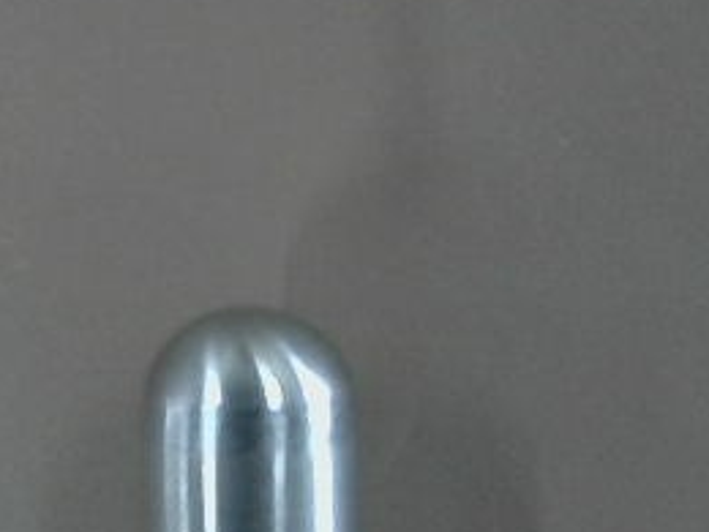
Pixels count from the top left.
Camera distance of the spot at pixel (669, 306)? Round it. 17 centimetres
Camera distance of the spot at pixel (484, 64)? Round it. 17 centimetres
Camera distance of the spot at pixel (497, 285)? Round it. 17 centimetres
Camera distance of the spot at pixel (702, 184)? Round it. 17 centimetres
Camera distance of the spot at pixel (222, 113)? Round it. 17 centimetres
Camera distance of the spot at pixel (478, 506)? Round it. 18 centimetres
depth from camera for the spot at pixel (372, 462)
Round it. 17 centimetres
